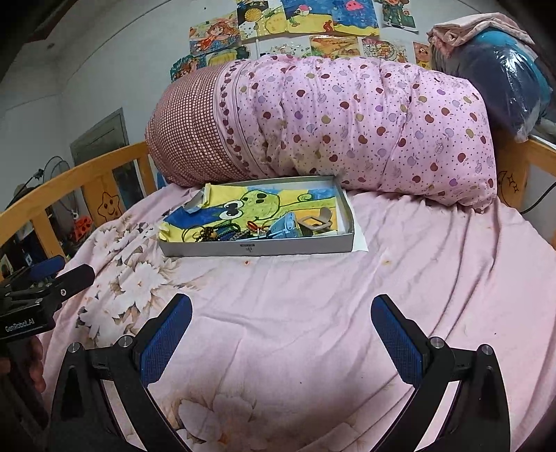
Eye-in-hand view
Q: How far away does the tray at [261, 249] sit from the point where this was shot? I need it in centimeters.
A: 33.1 cm
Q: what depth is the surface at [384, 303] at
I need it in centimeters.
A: 9.6 cm
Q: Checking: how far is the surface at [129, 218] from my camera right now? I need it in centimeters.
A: 47.3 cm
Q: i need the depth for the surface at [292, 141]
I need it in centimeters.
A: 44.9 cm
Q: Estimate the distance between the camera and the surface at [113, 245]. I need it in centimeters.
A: 40.2 cm
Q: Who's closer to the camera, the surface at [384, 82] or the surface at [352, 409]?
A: the surface at [352, 409]
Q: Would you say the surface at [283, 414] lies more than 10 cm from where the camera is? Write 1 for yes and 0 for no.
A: 1
